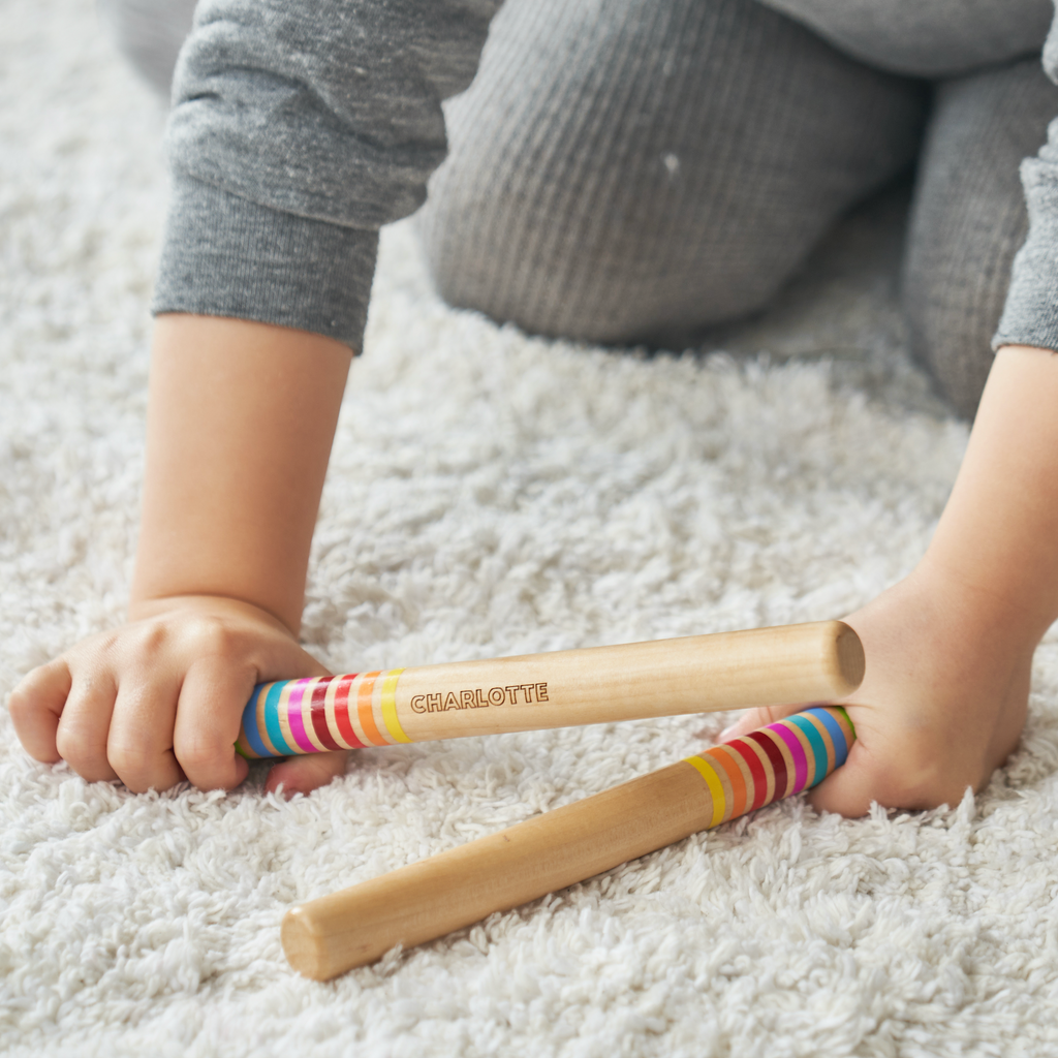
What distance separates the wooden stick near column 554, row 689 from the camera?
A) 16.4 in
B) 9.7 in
A)
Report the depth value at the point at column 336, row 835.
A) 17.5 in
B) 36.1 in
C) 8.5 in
A)
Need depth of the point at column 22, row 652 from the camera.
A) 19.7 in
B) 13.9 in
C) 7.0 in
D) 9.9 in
A)
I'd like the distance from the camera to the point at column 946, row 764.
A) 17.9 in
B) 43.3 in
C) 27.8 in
A)
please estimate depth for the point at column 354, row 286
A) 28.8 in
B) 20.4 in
B)
